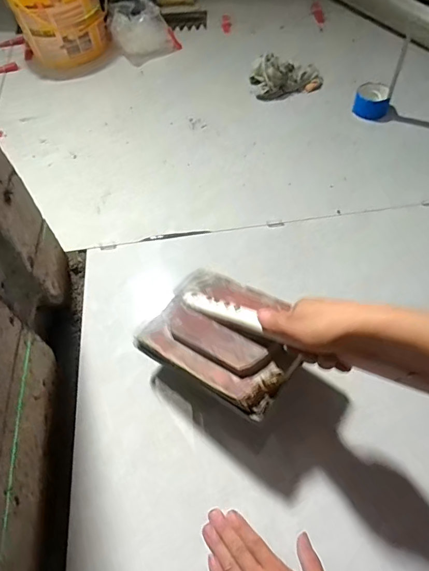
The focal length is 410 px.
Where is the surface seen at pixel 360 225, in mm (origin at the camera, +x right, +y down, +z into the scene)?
(268, -110, 757)

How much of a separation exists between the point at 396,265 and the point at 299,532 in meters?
0.448

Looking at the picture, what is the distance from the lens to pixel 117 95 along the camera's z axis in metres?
1.034

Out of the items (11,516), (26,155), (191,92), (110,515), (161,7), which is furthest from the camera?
(161,7)

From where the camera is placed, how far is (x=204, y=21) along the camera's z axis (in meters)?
1.172

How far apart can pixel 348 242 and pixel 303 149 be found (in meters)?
0.260

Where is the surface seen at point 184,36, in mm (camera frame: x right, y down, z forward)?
(-82, -689, 1139)

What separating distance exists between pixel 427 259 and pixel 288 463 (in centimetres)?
41.9

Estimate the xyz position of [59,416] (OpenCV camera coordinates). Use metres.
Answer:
(-0.231, 0.194, 0.614)

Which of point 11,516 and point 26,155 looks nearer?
point 11,516

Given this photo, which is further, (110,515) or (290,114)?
(290,114)

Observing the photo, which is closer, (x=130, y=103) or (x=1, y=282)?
(x=1, y=282)

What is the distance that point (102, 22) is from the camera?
1.114 metres

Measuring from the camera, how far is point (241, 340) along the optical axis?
0.523 metres

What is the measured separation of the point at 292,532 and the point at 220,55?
3.556 feet

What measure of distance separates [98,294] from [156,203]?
0.226 m

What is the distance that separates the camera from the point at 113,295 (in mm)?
733

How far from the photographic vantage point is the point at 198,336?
55.0 cm

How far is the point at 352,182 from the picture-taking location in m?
0.838

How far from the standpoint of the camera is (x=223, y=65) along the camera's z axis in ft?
3.500

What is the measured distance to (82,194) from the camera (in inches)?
33.56

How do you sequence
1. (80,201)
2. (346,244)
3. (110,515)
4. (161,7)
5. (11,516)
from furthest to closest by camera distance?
(161,7)
(80,201)
(346,244)
(110,515)
(11,516)

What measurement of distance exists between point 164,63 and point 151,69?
42 mm
